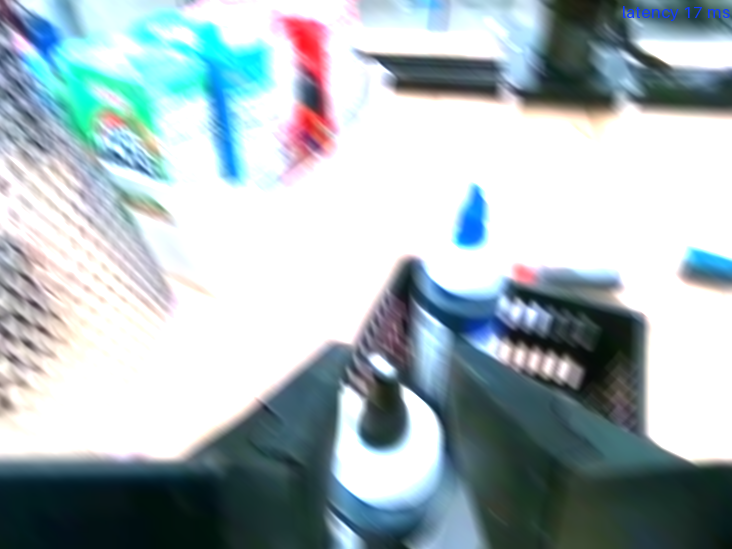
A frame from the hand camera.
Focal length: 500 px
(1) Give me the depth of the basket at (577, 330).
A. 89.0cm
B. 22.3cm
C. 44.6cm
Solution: B
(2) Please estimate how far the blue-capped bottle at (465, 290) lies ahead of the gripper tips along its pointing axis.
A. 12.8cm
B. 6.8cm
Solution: B
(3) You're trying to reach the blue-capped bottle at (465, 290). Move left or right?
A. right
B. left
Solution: A
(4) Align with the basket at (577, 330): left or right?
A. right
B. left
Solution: A
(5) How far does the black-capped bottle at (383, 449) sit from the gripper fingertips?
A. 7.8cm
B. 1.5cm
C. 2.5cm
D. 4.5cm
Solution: C
